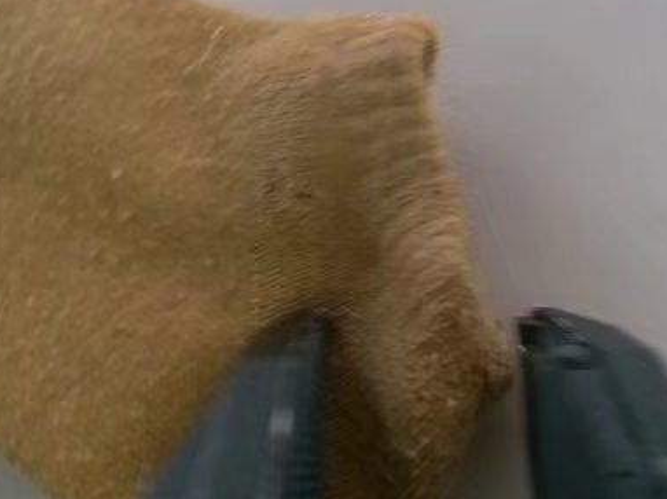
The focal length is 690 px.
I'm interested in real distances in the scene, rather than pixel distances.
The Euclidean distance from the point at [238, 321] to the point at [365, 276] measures 2 cm.
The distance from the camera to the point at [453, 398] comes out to 8 cm.
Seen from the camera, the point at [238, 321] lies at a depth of 10 cm.
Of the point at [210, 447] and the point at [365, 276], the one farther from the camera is the point at [365, 276].
